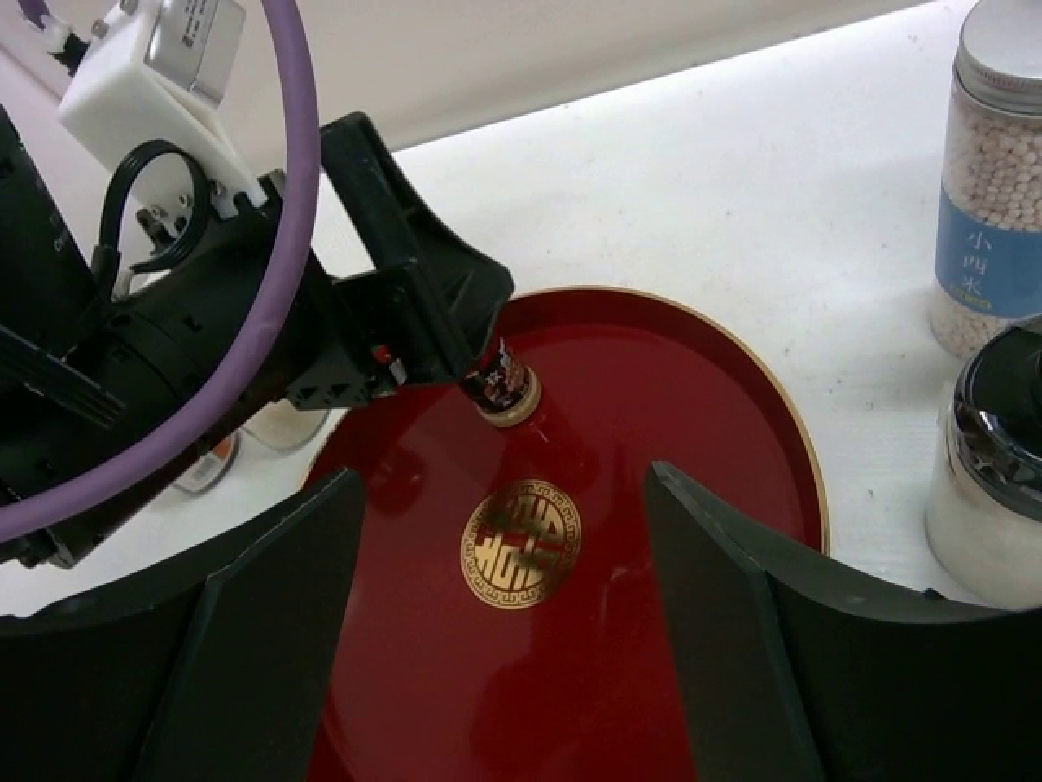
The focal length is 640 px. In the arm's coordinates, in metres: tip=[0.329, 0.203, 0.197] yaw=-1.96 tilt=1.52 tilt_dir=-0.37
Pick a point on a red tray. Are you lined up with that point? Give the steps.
Red tray: pixel (505, 655)
Spot straight below the gripper: (691, 658)
Error right in the picture ≈ -0.088 m
Error up in the picture ≈ 0.012 m
Picture right, in the arm's axes = (cos(yaw), sin(yaw)) = (cos(-1.96), sin(-1.96)) = (-0.379, -0.925)
Picture up, in the arm's axes = (-sin(yaw), cos(yaw)) = (0.925, -0.379)
Move = error right × picture right + error up × picture up = -0.088 × (-0.379, -0.925) + 0.012 × (0.925, -0.379) = (0.044, 0.077) m
Goal = tip + move = (0.329, 0.203) + (0.044, 0.077) = (0.373, 0.280) m
Length of the move = √(0.044² + 0.077²) = 0.089 m
Lined up (within 0.02 m)? 0.089 ≥ 0.02, so no
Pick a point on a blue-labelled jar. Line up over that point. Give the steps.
Blue-labelled jar: pixel (989, 224)
Spot straight below the gripper: (691, 658)
Error right in the picture ≈ 0.146 m
Error up in the picture ≈ 0.104 m
Picture right, in the arm's axes = (cos(yaw), sin(yaw)) = (cos(-1.96), sin(-1.96)) = (-0.379, -0.925)
Picture up, in the arm's axes = (-sin(yaw), cos(yaw)) = (0.925, -0.379)
Move = error right × picture right + error up × picture up = 0.146 × (-0.379, -0.925) + 0.104 × (0.925, -0.379) = (0.041, -0.174) m
Goal = tip + move = (0.329, 0.203) + (0.041, -0.174) = (0.370, 0.029) m
Length of the move = √(0.041² + (-0.174)²) = 0.179 m
Lined up already (within 0.02 m)? 0.179 ≥ 0.02, so no
